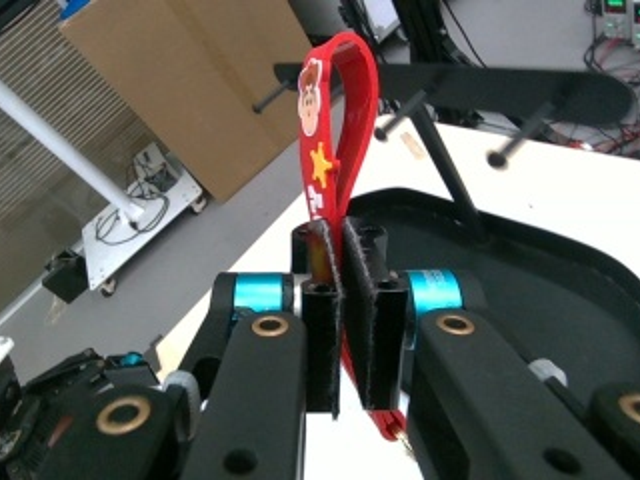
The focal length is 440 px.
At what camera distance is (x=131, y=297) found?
1774 mm

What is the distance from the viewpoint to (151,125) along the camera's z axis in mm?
1589

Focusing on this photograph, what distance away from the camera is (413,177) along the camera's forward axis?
0.495m

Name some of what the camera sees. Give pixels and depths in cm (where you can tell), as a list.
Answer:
- red strap (333, 151)
- tray (567, 301): 31.1 cm
- horizontal peg bar (485, 93): 20.4 cm

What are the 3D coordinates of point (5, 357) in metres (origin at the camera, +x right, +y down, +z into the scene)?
(-0.227, 0.084, 0.294)

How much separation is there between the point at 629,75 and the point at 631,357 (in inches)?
53.98

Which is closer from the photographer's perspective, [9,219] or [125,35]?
[125,35]

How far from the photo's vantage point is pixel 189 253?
1.772 meters

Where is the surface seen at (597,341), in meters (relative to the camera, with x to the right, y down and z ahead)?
(0.175, 0.064, 0.287)

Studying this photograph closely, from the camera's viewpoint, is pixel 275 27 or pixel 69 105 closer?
pixel 275 27

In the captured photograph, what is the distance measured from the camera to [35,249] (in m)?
2.180

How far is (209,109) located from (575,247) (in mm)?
1583

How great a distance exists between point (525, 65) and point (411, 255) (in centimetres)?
147.9

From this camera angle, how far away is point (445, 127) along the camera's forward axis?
1.733 feet

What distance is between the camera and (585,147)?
1.168 metres

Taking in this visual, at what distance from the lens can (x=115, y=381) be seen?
1.102 feet

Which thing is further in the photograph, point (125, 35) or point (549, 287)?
point (125, 35)

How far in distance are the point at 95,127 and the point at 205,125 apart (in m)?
0.693
